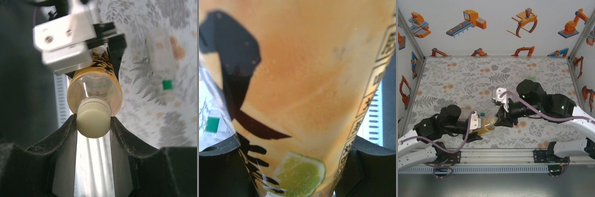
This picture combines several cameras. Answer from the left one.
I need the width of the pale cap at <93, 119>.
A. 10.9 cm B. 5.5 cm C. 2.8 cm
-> C
